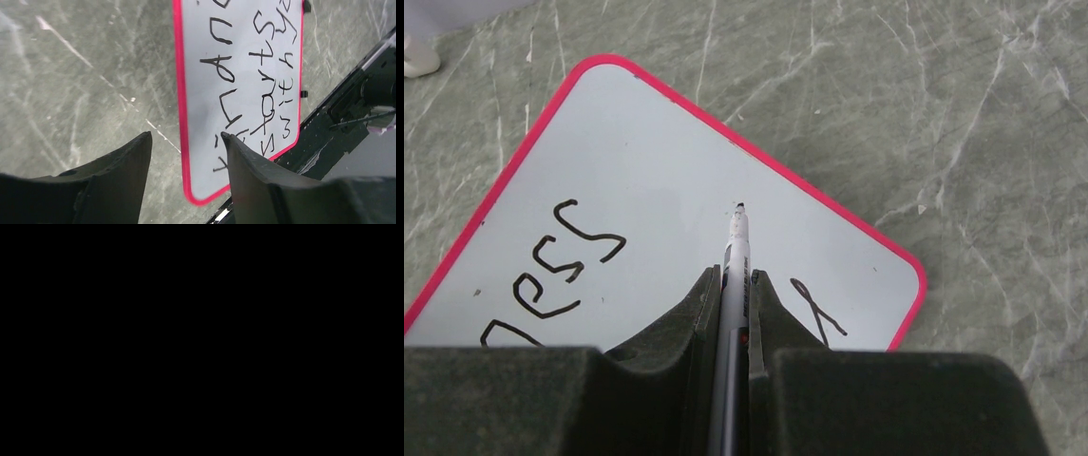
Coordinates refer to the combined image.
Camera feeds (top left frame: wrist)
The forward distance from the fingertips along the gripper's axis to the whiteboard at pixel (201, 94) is 5 centimetres.
